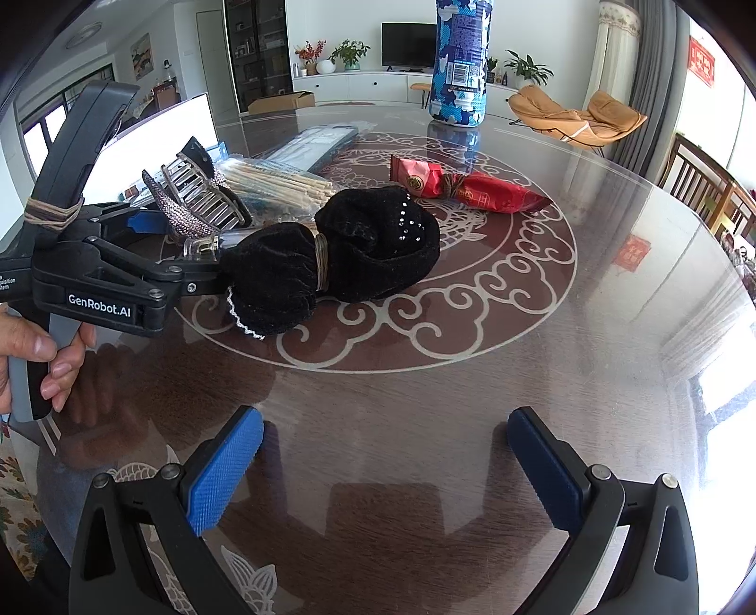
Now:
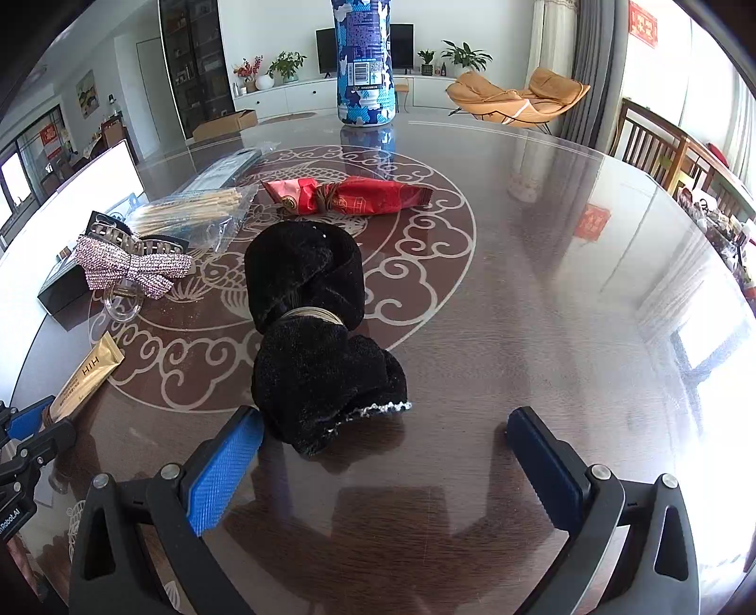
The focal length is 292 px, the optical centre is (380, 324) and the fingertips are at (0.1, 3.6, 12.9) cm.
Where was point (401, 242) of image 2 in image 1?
[519, 241]
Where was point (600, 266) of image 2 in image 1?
[633, 298]
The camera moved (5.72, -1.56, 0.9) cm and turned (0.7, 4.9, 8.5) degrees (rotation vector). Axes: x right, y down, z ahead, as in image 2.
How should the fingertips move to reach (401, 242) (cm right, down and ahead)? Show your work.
Same point in image 1: (519, 241)
Lens distortion: too large to triangulate
Depth ≈ 17.6 cm
Right of the camera ≈ 1.3 cm
Down from the camera ≈ -5.1 cm
Offset = (right, down, depth) - fingertips = (1.3, -5.1, 17.6) - (0.1, 3.6, 12.9) = (1.2, -8.7, 4.7) cm
Between the fingers? no
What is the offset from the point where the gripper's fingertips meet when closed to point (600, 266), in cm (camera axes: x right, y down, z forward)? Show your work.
Same point in image 1: (633, 298)
Lens distortion: too large to triangulate
Depth ≈ 16.4 cm
Right of the camera ≈ 15.9 cm
Down from the camera ≈ -4.2 cm
Offset = (right, down, depth) - fingertips = (15.9, -4.2, 16.4) - (0.1, 3.6, 12.9) = (15.8, -7.8, 3.5) cm
Between the fingers? no
